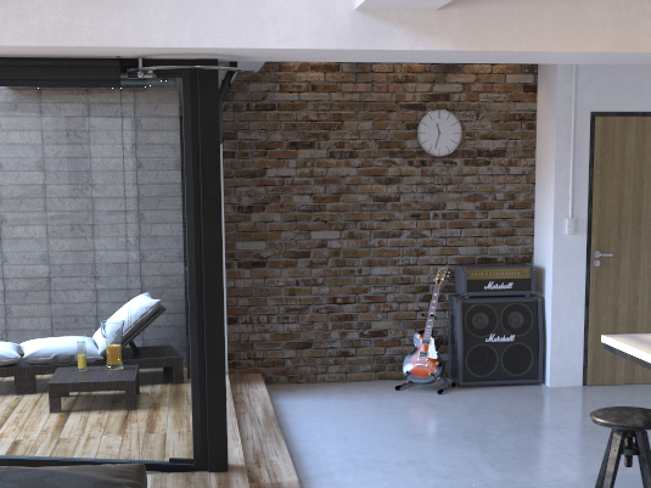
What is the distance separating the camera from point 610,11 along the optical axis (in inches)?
197

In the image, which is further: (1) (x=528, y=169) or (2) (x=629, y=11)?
(1) (x=528, y=169)

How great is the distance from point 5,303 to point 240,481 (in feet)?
5.03

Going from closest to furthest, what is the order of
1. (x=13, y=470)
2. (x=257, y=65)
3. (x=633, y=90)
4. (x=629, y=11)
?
(x=13, y=470), (x=629, y=11), (x=257, y=65), (x=633, y=90)

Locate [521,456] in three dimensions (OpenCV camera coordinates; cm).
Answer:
(118, 128, 638)

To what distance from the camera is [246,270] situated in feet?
27.8

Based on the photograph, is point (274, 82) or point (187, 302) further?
point (274, 82)

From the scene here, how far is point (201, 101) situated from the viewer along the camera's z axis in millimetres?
5298

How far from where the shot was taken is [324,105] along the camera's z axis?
333 inches

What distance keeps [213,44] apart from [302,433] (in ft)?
10.1

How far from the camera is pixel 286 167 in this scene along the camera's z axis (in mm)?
8466

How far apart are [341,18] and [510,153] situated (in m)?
4.09

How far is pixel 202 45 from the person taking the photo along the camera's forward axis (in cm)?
479

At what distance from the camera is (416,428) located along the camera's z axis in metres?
7.10

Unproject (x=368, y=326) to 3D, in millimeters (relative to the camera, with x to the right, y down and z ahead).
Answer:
(342, 665, 8640)

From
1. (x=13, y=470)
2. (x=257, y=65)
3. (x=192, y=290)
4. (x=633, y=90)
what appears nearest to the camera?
(x=13, y=470)

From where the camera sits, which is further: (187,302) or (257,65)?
(257,65)

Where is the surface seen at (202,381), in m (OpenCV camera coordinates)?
(-0.62, 0.69, 5.42)

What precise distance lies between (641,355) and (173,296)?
2.29 meters

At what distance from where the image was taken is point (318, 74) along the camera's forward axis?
845cm

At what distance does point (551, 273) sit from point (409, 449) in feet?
7.81

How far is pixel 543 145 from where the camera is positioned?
8.53 meters

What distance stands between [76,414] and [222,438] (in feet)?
2.60
